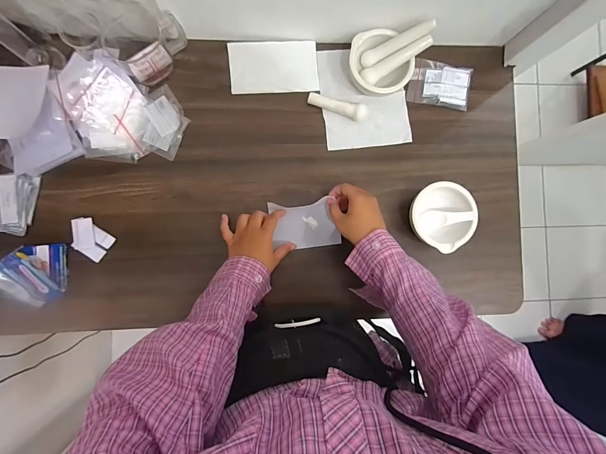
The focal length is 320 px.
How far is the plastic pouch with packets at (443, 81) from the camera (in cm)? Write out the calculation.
Edge pixels: (410, 79), (470, 89)
Physical size ≈ 9.9 cm
Size in pixels = √((470 - 410)² + (89 - 79)²) = 61 px
Distance from the camera = focal length · physical size / size in pixels = 320 · 9.9 / 61 = 51.9 cm
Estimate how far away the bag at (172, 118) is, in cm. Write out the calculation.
Edge pixels: (167, 84), (162, 157)
Physical size ≈ 11.1 cm
Size in pixels = √((167 - 162)² + (157 - 84)²) = 73 px
Distance from the camera = focal length · physical size / size in pixels = 320 · 11.1 / 73 = 48.7 cm
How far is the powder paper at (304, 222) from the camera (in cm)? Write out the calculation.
Edge pixels: (273, 240), (340, 233)
Physical size ≈ 10.5 cm
Size in pixels = √((340 - 273)² + (240 - 233)²) = 67 px
Distance from the camera = focal length · physical size / size in pixels = 320 · 10.5 / 67 = 50.1 cm
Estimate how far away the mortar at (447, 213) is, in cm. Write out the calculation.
Edge pixels: (443, 181), (443, 254)
Physical size ≈ 11.4 cm
Size in pixels = 254 - 181 = 73 px
Distance from the camera = focal length · physical size / size in pixels = 320 · 11.4 / 73 = 50.0 cm
